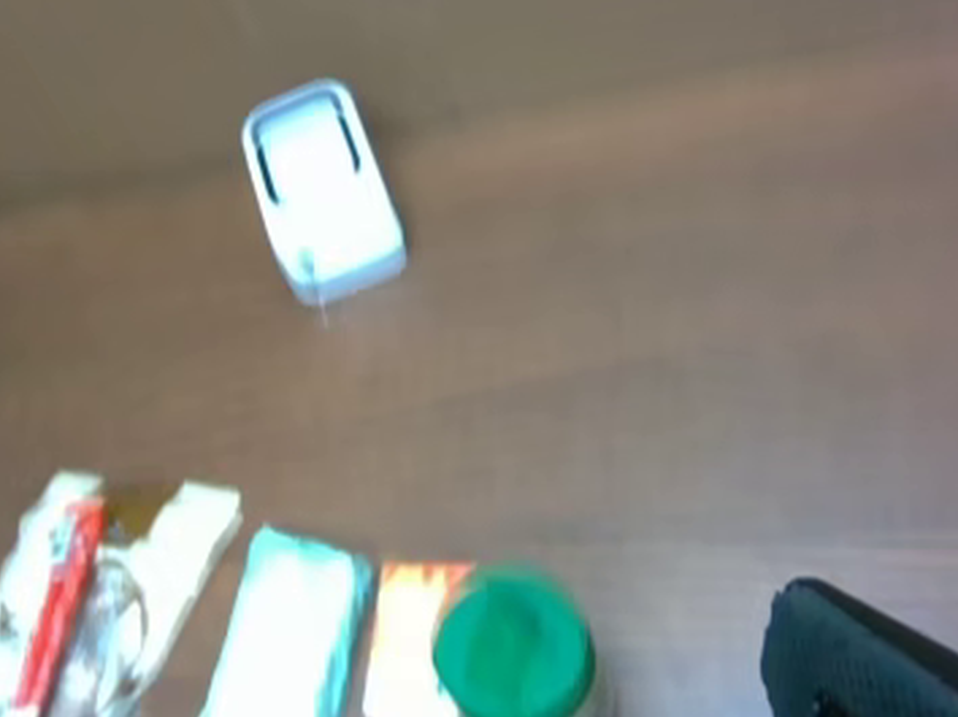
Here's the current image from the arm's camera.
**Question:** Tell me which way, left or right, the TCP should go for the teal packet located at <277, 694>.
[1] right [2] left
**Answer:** 2

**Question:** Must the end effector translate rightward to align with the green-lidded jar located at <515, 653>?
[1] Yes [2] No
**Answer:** 1

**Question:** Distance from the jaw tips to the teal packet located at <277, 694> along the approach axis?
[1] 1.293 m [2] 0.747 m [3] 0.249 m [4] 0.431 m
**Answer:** 3

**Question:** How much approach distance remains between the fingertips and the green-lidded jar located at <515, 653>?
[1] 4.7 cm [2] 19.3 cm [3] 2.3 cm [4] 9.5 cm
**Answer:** 2

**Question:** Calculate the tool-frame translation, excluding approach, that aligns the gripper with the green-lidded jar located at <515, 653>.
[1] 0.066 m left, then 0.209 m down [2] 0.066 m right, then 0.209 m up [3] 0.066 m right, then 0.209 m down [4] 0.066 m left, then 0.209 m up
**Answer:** 3

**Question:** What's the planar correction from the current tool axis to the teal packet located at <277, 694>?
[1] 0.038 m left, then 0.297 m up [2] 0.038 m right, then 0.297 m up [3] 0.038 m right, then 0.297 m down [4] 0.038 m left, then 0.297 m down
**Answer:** 4

